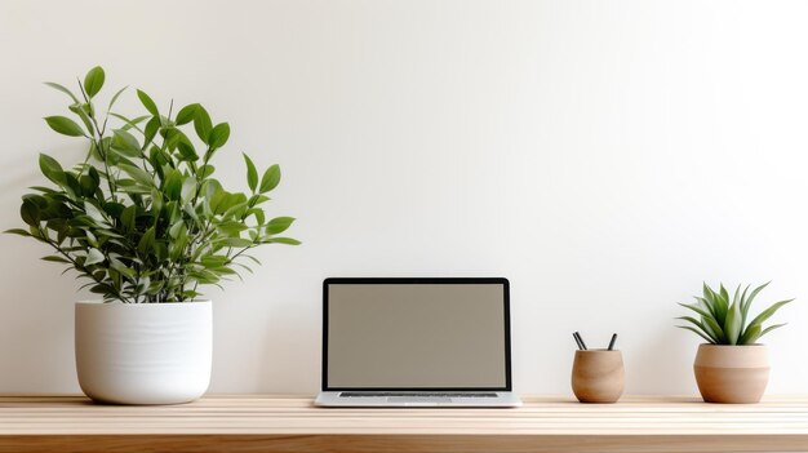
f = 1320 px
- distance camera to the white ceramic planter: 2.07 meters
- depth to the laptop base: 2.08 meters
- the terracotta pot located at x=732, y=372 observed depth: 2.14 meters
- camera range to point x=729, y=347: 2.15 meters
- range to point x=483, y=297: 2.22 meters
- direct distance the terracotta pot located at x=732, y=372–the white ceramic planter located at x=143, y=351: 0.94 meters
